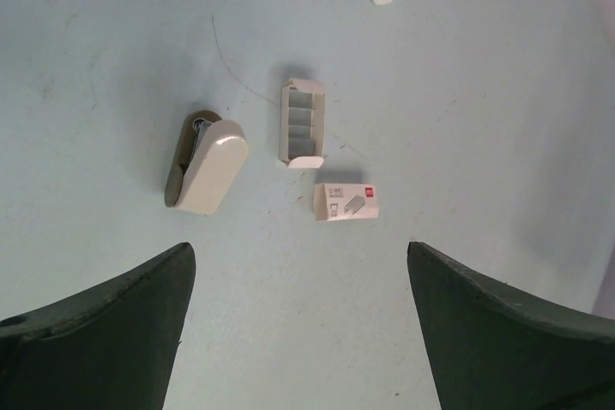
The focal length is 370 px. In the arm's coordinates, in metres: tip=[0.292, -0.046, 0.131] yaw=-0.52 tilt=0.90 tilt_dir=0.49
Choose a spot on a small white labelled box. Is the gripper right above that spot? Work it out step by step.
Small white labelled box: at (343, 201)
Going straight down, the gripper lands at: (217, 215)
Gap right in the picture ≈ 0.108 m
Gap up in the picture ≈ -0.002 m
Picture right, in the arm's axes = (cos(yaw), sin(yaw)) = (cos(-0.52), sin(-0.52)) = (0.868, -0.497)
Picture up, in the arm's axes = (-sin(yaw), cos(yaw)) = (0.497, 0.868)
Move = gap right × picture right + gap up × picture up = 0.108 × (0.868, -0.497) + (-0.002) × (0.497, 0.868) = (0.093, -0.055) m
New position = tip + move = (0.292, -0.046) + (0.093, -0.055) = (0.385, -0.101) m
Length of the move = √(0.093² + (-0.055)²) = 0.108 m
Lined up (within 0.02 m)? 0.108 ≥ 0.02, so no
